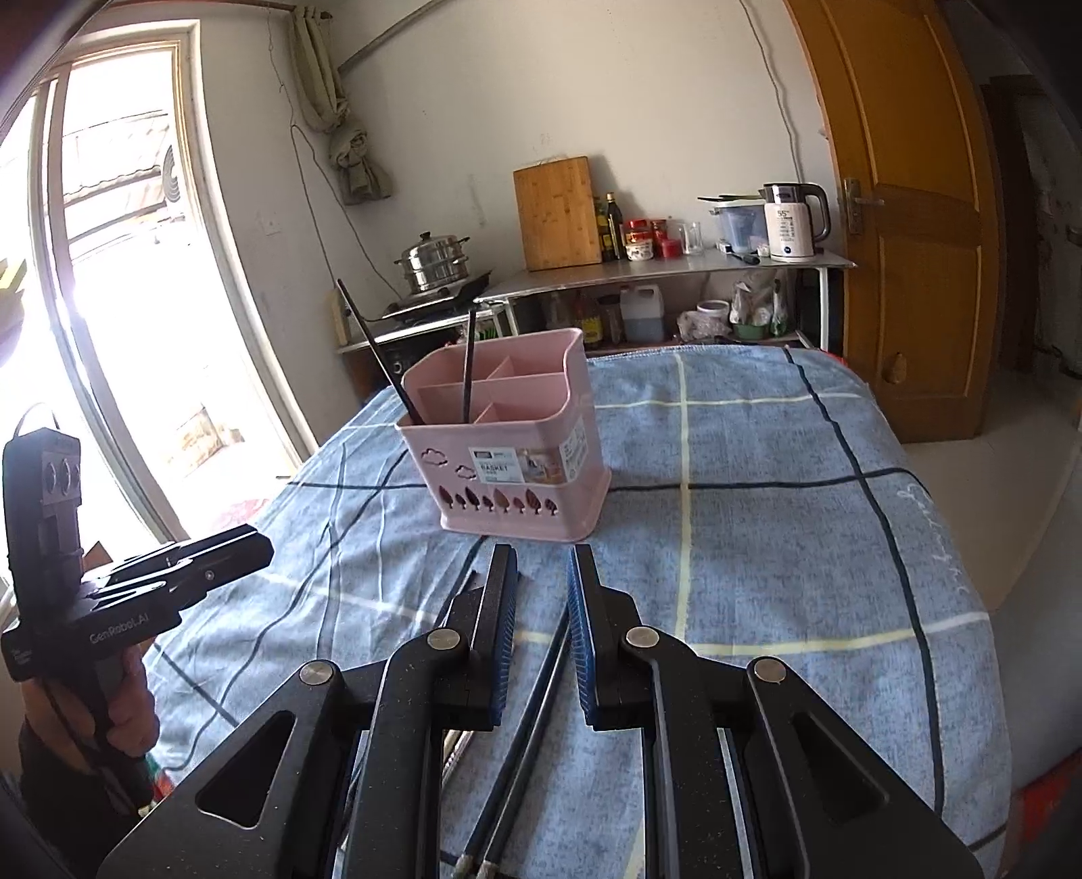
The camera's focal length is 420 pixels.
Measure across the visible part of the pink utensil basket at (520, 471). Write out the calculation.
True size ≈ 17.2 cm
Opposite edges: (481, 341), (521, 537)
Size in pixels = √((521 - 481)² + (537 - 341)²) = 200 px
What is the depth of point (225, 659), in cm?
26.5
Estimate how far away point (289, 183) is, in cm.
111.9
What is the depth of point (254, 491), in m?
2.15
